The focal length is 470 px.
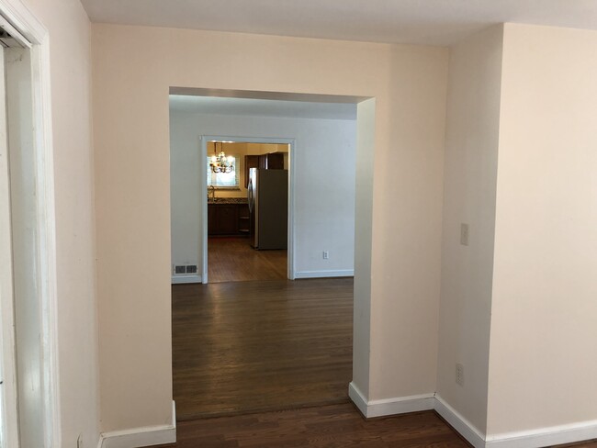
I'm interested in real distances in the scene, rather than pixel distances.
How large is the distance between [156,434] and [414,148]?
7.40 ft

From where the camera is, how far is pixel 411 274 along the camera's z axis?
2.99 m

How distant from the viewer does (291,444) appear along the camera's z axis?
271 cm

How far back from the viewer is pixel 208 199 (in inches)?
471

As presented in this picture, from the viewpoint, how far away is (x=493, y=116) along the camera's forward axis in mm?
2490

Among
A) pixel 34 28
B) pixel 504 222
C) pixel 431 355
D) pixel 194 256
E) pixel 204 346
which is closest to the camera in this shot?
pixel 34 28

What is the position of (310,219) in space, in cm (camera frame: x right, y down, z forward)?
(19, -6, 714)

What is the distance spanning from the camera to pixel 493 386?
8.47ft

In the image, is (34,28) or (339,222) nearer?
(34,28)

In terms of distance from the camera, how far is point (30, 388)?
1.53 meters

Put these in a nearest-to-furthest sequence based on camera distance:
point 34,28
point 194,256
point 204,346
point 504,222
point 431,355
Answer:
1. point 34,28
2. point 504,222
3. point 431,355
4. point 204,346
5. point 194,256

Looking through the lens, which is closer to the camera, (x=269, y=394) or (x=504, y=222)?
(x=504, y=222)

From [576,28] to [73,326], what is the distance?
2.83 m

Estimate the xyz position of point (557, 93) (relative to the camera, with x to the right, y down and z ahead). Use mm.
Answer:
(1375, -696, 2520)

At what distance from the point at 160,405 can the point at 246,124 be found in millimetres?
4714

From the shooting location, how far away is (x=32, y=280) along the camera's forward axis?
4.94 ft

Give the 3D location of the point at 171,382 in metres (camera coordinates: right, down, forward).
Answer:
(-0.72, 0.90, 2.69)

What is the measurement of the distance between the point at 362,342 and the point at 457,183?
1182 millimetres

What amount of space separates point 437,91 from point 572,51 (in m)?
0.73

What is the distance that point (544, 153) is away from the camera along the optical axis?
2.53 meters

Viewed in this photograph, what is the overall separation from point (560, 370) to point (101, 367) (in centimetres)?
255

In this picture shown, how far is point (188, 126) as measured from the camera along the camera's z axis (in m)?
6.59

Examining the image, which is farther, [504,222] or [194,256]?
[194,256]
